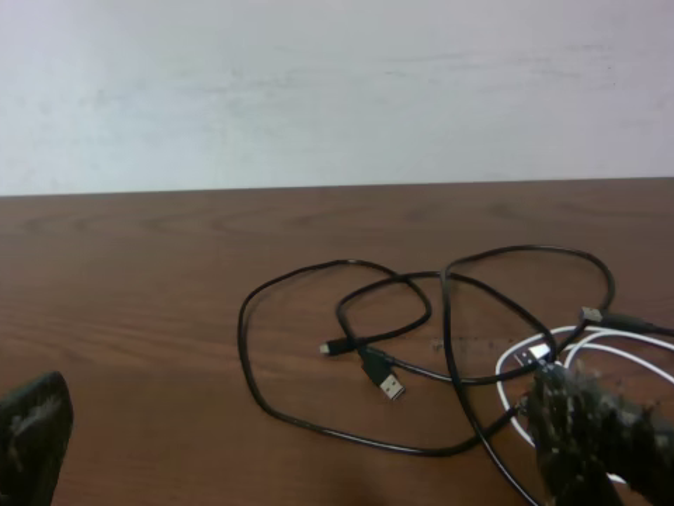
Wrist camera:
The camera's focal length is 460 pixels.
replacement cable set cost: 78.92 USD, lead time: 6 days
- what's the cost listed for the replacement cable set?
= 78.92 USD
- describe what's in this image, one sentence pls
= Black and white cables lie loosely coiled on a brown wood-grain surface in front of a pale wall, with dark gripper fingers at the lower edges.
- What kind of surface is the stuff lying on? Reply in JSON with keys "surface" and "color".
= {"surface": "wood-grain tabletop", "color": "brown"}
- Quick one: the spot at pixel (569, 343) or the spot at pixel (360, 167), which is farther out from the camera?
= spot at pixel (360, 167)
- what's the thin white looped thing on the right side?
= It's a white cable.
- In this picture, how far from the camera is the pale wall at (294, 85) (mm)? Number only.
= 571
